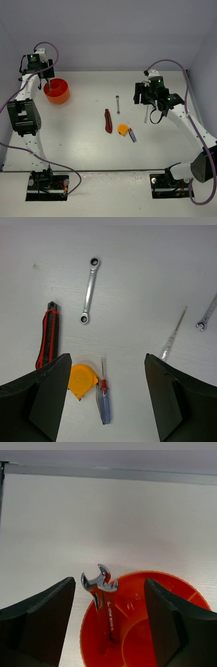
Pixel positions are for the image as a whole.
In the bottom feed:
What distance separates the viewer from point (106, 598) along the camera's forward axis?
181mm

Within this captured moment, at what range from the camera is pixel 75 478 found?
29.9 centimetres

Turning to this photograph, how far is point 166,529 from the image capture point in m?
0.287

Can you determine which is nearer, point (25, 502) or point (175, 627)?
point (175, 627)

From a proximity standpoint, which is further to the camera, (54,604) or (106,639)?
(106,639)

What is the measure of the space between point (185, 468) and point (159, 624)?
281 mm

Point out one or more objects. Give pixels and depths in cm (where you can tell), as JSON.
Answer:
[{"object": "silver wrench", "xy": [104, 601], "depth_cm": 18.3}, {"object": "central ring", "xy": [132, 628]}, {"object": "orange tub", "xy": [176, 588], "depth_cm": 19.9}]

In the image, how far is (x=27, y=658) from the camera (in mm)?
75

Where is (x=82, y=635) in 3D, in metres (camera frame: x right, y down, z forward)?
(-0.028, 0.082, 0.187)

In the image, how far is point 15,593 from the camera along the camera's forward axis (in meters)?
0.290

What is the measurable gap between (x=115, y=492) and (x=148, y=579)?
20.4 cm

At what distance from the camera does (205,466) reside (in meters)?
0.275

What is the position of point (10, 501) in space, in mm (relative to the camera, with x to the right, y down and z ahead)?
(-164, -96, 301)

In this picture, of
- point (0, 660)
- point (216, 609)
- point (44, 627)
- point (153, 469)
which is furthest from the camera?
point (153, 469)

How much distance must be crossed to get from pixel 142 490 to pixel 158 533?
0.254 ft

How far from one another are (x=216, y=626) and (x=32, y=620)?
0.069 metres

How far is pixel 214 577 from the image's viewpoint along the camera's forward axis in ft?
0.912

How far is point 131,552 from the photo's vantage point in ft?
0.940
